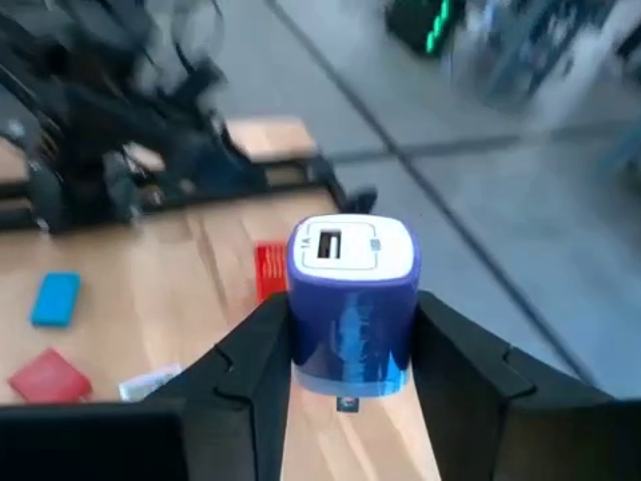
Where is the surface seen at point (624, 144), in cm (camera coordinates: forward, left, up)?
(289.3, -202.2, 63.6)

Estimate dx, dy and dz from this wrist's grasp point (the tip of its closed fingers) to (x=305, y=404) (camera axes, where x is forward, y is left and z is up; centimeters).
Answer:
(38.2, 2.6, -16.7)

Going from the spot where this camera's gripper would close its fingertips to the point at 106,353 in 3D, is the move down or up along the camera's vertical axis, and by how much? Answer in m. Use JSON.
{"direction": "down", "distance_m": 0.104}

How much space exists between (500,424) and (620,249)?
9.599 feet

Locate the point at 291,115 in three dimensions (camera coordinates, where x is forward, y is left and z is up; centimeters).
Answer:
(244.6, 16.3, 70.5)

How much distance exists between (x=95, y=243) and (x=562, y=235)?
8.082 ft

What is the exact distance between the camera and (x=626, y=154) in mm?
2891

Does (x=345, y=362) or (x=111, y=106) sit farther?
(x=111, y=106)

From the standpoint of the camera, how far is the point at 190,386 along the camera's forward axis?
0.061m

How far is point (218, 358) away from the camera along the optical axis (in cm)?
7.0

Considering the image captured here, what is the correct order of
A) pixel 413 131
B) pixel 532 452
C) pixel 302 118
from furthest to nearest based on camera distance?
pixel 413 131
pixel 302 118
pixel 532 452

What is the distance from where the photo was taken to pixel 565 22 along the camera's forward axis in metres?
3.154

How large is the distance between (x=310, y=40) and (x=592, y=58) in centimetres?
328.2

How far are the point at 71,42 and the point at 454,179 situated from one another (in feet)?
7.634

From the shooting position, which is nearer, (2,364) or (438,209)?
(2,364)

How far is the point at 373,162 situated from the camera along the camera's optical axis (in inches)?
92.74

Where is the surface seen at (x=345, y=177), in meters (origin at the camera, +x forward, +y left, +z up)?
(2.210, -0.124, 0.323)

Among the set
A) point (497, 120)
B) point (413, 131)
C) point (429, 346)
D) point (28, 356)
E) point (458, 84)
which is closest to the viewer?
point (429, 346)

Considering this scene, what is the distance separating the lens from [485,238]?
219.4 centimetres

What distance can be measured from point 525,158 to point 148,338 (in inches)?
114.26

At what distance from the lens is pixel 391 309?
91mm

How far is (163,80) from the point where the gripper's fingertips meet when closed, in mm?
412

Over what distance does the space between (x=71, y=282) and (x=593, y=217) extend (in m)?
2.873

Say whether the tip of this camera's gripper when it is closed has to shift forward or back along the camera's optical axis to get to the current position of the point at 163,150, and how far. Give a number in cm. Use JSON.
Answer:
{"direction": "forward", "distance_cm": 29.0}

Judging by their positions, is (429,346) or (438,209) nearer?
(429,346)

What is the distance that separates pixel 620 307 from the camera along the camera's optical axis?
2128 mm

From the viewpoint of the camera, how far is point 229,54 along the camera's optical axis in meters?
2.718
